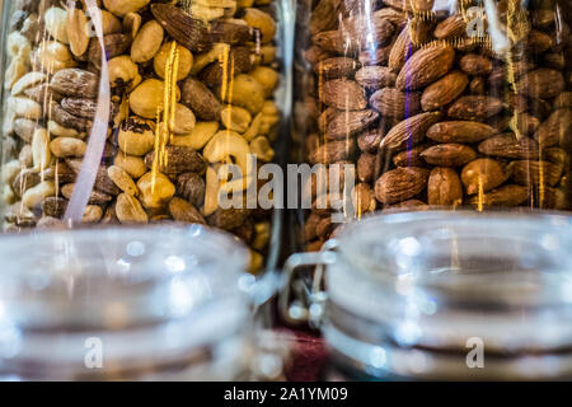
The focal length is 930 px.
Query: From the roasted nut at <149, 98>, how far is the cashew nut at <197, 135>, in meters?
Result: 0.021 meters.
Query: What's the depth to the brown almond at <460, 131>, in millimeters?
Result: 312 millimeters.
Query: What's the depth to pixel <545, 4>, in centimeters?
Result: 32.0 centimeters.
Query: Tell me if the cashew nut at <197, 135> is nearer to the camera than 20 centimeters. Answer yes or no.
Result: No.
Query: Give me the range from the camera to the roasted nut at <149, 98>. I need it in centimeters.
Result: 31.6 centimeters.
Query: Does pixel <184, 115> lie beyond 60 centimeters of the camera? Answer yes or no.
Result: No.
